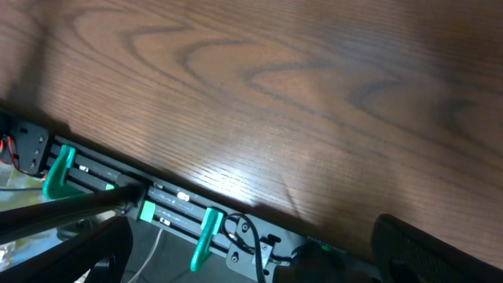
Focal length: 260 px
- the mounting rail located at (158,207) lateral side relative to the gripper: Left
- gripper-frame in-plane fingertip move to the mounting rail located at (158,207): 11.8 cm to the left, 14.4 cm down
